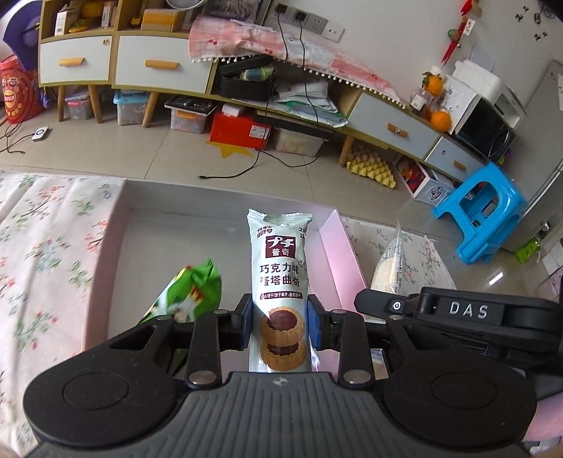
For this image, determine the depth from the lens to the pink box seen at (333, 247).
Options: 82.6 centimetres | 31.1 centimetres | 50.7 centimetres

31.1 centimetres

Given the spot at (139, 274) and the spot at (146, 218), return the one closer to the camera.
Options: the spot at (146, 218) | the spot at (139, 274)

the spot at (139, 274)

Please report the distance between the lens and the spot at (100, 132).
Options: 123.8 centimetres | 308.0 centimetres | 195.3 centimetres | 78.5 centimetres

78.5 centimetres

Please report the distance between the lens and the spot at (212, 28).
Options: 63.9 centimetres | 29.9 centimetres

63.9 centimetres

